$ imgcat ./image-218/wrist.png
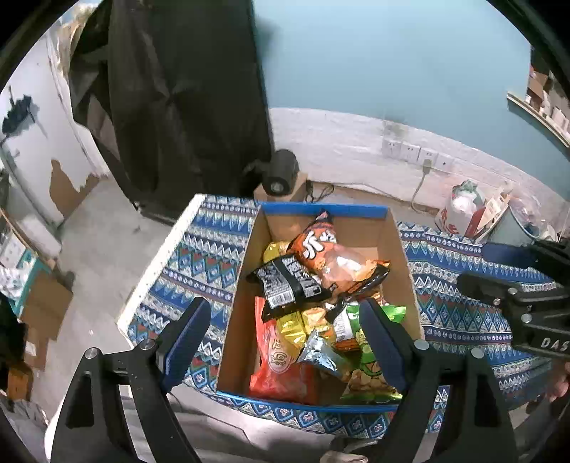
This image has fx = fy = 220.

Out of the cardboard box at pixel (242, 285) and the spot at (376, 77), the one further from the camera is the spot at (376, 77).
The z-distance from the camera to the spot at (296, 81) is 28 inches.
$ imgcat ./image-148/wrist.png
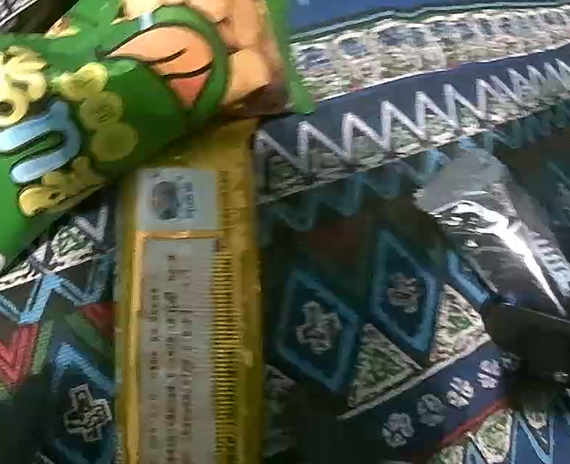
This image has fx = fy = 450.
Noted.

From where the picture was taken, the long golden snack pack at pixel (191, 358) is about 4 inches away.
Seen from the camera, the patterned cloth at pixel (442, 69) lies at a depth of 7 inches.
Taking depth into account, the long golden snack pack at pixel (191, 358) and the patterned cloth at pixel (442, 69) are 6 inches apart.
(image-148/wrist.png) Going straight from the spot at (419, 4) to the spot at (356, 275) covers 5 inches.
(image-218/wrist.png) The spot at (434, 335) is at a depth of 11 inches.
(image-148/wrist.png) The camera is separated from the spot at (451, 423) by 5 inches.
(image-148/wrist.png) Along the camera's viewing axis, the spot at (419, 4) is 7 inches out.
